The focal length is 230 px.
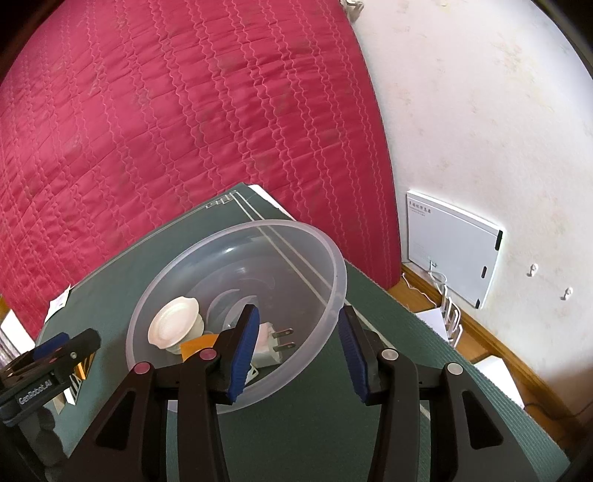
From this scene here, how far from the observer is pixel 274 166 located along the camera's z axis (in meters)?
0.597

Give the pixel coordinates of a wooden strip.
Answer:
[493,345]

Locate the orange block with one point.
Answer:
(196, 347)

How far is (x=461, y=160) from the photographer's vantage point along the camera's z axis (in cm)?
48.6

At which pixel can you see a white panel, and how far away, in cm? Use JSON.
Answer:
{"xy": [452, 248], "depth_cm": 64.6}

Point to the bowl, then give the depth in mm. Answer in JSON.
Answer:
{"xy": [282, 223], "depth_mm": 260}

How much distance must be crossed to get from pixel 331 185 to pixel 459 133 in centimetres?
42.5

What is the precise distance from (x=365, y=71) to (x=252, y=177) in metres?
0.532

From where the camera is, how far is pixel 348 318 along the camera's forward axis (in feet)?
0.317

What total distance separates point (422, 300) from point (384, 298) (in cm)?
90.9

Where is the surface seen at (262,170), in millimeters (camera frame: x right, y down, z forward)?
(-93, -218, 591)

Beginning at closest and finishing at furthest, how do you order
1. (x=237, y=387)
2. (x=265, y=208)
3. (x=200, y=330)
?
(x=237, y=387) → (x=200, y=330) → (x=265, y=208)

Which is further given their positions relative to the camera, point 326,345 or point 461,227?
point 461,227

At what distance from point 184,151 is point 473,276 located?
3.088 ft

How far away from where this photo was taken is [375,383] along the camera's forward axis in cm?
6.3

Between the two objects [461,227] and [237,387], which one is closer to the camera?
[237,387]

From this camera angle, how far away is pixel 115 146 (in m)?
0.400

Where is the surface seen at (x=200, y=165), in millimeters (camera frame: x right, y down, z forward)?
(-250, -221, 525)

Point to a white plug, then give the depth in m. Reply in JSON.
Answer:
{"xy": [274, 345], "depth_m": 0.153}

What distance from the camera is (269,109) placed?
52.6 cm

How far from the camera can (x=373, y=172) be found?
726mm

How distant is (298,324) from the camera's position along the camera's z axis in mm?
181
